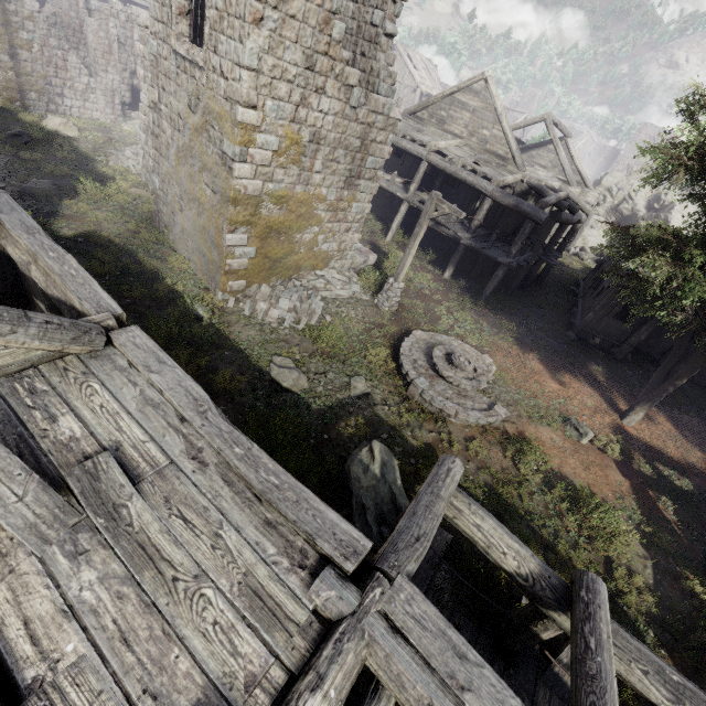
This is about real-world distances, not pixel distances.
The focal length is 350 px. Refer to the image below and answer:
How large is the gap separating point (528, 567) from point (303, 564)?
3.44 meters

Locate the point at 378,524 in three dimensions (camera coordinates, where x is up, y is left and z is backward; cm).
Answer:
(-356, -54, -732)

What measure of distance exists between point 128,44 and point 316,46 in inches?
1081

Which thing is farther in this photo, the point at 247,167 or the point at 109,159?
the point at 109,159

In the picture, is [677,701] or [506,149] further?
[506,149]

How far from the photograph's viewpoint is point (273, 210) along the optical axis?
11.3 metres

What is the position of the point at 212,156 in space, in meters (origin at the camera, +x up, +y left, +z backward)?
(5.74, 4.10, -10.28)

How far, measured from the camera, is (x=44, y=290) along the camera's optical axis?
584 cm

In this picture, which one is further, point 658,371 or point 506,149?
point 506,149

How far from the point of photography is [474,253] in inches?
792

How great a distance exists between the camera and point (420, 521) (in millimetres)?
4141

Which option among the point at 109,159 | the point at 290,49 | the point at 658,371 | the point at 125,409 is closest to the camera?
the point at 125,409

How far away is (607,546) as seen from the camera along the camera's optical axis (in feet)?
28.7

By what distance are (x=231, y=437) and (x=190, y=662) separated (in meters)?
2.03

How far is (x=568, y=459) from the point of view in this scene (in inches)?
429

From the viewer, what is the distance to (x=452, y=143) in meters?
19.0

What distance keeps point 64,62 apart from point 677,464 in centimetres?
3642

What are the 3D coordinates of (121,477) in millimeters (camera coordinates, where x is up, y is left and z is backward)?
(-1224, 2279, -3480)

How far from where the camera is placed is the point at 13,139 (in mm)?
17250

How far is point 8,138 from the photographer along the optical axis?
56.4 ft

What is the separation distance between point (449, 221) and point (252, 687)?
19.2 meters

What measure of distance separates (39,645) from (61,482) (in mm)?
1317

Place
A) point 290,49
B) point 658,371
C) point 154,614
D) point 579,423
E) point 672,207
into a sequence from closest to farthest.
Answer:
1. point 154,614
2. point 290,49
3. point 579,423
4. point 658,371
5. point 672,207
